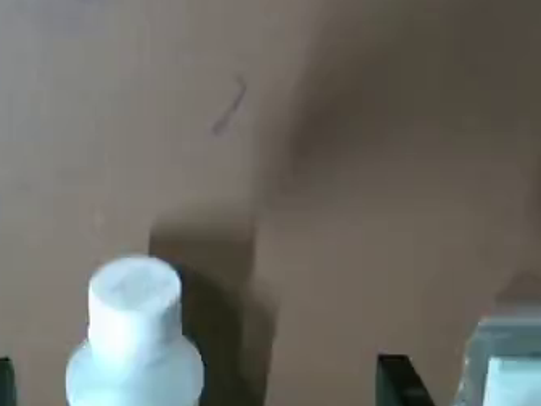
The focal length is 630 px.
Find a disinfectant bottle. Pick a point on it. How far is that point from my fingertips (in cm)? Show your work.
Where the fingertips would meet: at (201, 363), depth ≈ 15.6 cm
Disinfectant bottle: at (134, 376), depth ≈ 19.5 cm
Forward = object depth − fingertip depth = 19.5 − 15.6 = 3.9 cm
Right of the fingertips ≈ -2.3 cm
Down from the fingertips ≈ 1.8 cm
Total distance = √(forward² + right² + down²) = √(3.9² + (-2.3)² + 1.8²) = 4.9 cm
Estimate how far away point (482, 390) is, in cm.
23.0
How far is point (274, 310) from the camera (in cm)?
22.2
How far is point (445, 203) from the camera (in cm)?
19.7
